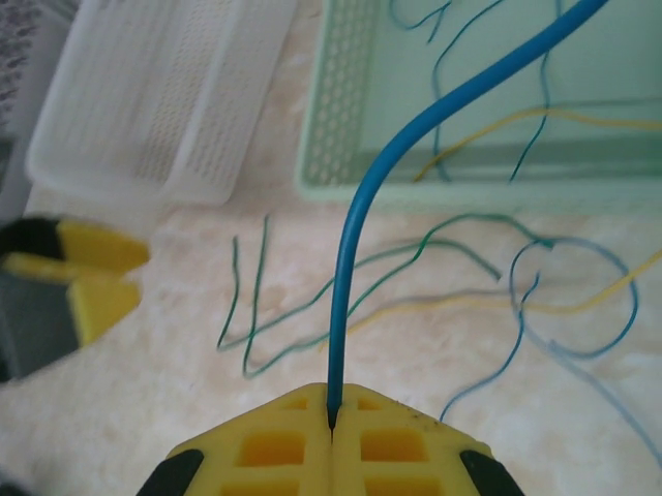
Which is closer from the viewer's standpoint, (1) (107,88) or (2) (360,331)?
(2) (360,331)

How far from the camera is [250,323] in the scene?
39.4 cm

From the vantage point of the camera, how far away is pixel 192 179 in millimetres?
358

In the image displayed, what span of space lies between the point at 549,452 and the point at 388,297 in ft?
0.499

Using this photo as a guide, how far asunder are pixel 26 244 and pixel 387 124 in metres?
0.292

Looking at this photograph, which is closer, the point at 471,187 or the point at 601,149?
the point at 471,187

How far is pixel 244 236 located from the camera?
421 millimetres

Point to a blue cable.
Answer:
(340, 310)

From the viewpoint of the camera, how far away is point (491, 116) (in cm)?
32.3

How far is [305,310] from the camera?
36.9 centimetres

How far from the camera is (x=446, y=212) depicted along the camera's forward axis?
32.6 centimetres

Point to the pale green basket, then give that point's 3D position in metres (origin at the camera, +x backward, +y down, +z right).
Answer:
(341, 114), at (-0.344, -0.117, 0.009)

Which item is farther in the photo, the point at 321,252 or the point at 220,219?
the point at 220,219

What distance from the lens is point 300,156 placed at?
0.303 meters

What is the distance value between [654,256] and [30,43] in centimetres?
91.7

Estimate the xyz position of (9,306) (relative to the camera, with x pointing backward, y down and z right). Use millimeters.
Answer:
(-187, 25, -149)

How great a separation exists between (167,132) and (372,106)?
279 millimetres

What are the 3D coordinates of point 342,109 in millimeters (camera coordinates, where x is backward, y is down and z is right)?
(-345, -122, 10)

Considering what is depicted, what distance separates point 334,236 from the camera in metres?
0.371
